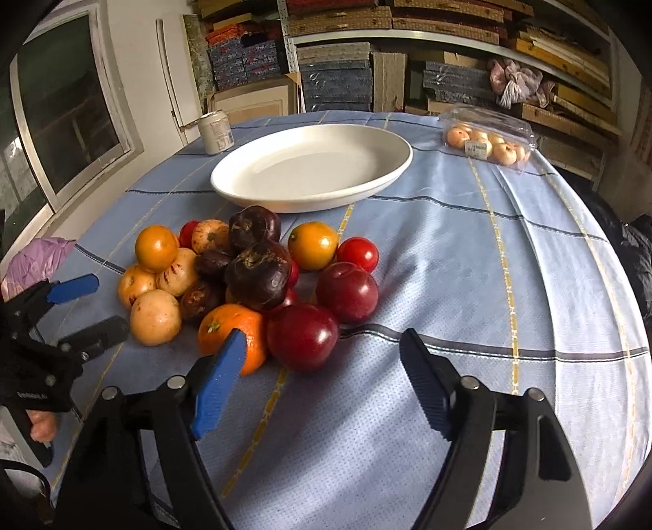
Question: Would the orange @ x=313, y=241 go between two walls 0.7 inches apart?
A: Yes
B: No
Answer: B

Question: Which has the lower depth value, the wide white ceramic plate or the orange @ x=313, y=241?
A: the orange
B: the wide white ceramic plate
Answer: A

